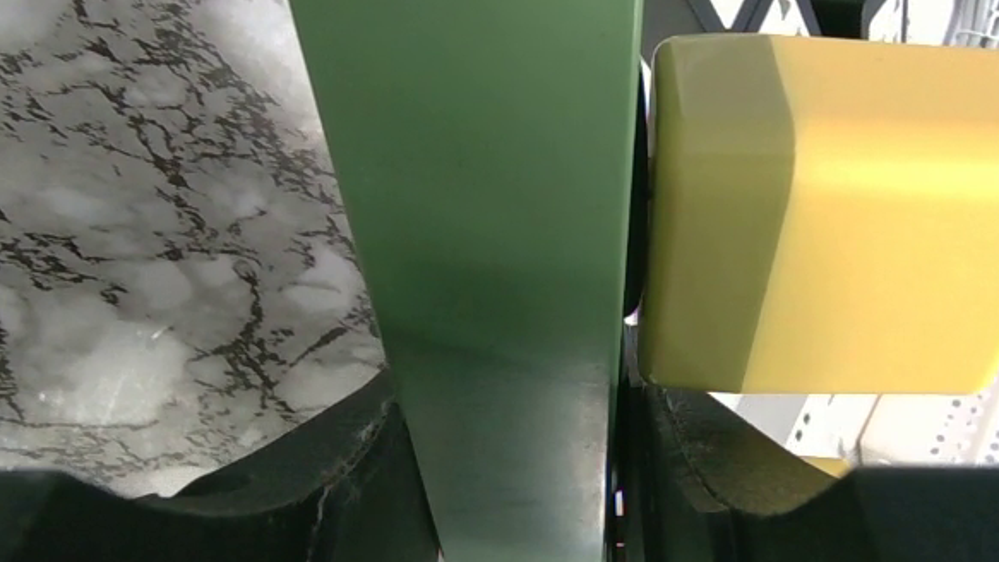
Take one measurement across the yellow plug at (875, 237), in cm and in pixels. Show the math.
Real size ≈ 4.2 cm
Edge pixels: (867, 392), (886, 45)
Apparent size = sqrt((886 - 867)^2 + (392 - 45)^2) = 348 px
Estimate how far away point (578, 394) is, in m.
0.09
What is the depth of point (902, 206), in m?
0.07
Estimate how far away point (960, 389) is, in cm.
9.2
